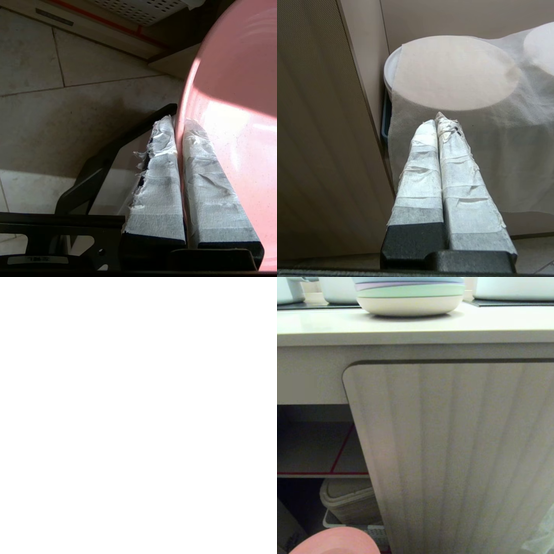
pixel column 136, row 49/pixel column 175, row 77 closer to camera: Pixel column 136, row 49
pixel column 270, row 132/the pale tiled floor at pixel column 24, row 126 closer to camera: Pixel column 270, row 132
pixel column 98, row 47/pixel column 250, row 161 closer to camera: Pixel column 250, row 161
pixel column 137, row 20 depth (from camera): 22.0 inches
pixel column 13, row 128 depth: 23.1 inches
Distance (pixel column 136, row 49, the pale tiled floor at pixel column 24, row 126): 12.3 inches
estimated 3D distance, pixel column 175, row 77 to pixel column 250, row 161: 23.0 inches
